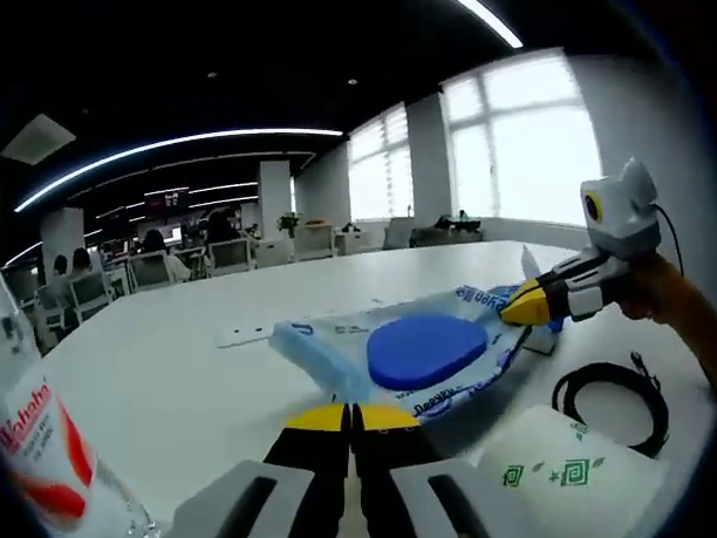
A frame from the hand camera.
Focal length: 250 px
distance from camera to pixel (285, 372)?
0.220 m.
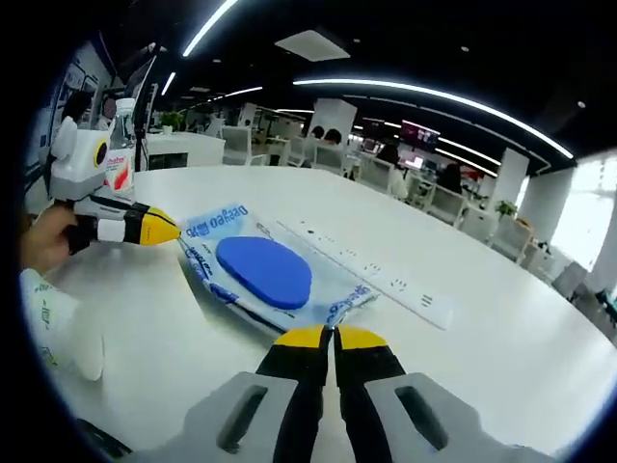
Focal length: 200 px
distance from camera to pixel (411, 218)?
0.594 m.
